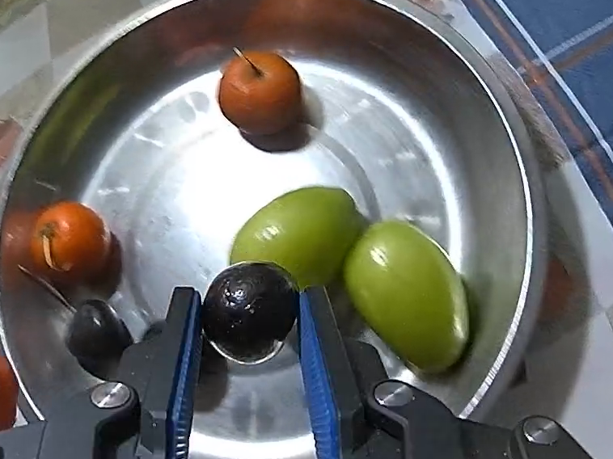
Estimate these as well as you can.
Input: the small dark round fruit at pixel (252, 303), width
Output: about 0.9 in
Input: How far away from the viewer does the shiny steel basin at pixel (414, 124) sit?
Output: about 8.0 in
Input: In three-dimensional space, how far apart are the shiny steel basin at pixel (414, 124) and the small dark round fruit at pixel (252, 303)?
Output: about 4.9 in
